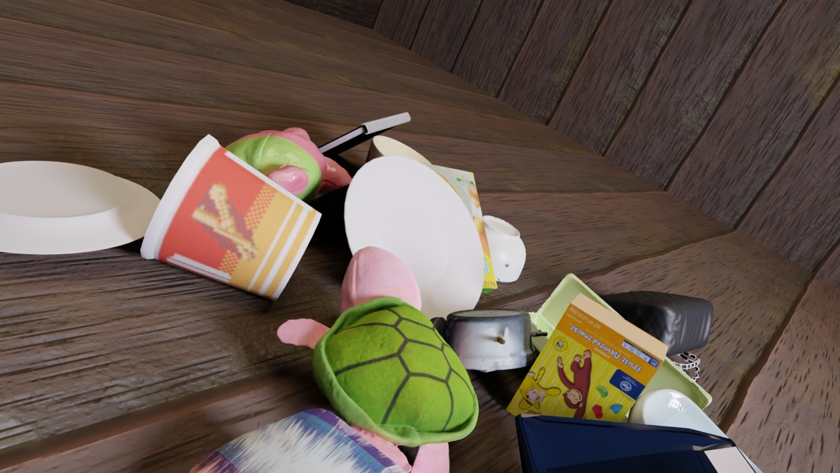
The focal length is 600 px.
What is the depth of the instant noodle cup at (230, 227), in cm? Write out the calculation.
Opposite edges: (165, 190), (297, 266)
Actual span ≈ 14.1 cm
Apparent span = sqrt((297 - 165)^2 + (266 - 190)^2) = 152 px
Depth = focal length * actual span / apparent span = 600 * 14.1 / 152 = 55.7 cm
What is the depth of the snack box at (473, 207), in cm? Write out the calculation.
Opposite edges: (435, 164), (493, 290)
Actual span ≈ 17.6 cm
Apparent span = sqrt((493 - 435)^2 + (290 - 164)^2) = 139 px
Depth = focal length * actual span / apparent span = 600 * 17.6 / 139 = 76.0 cm
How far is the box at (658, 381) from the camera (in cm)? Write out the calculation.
Opposite edges: (559, 282), (704, 409)
Actual span ≈ 19.4 cm
Apparent span = sqrt((704 - 559)^2 + (409 - 282)^2) = 193 px
Depth = focal length * actual span / apparent span = 600 * 19.4 / 193 = 60.3 cm
